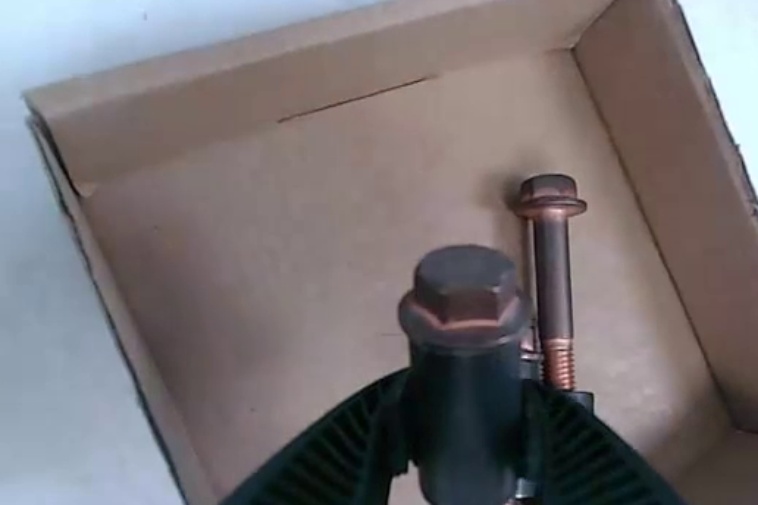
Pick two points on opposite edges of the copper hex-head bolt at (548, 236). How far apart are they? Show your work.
Real span ≈ 4.9 cm
Edges: (541, 345), (552, 176)
Apparent span = √((552 − 541)² + (345 − 176)²) = 169 px
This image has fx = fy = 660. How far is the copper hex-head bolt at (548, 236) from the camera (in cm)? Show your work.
Distance from the camera = focal length × real span ÷ apparent span = 660 × 4.9 ÷ 169 = 19.1 cm
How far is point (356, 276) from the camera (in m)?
0.179
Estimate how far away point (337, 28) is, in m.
0.146
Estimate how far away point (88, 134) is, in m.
0.132
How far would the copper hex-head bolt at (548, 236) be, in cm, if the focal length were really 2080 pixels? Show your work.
Distance from the camera = focal length × real span ÷ apparent span = 2080 × 4.9 ÷ 169 = 60.3 cm
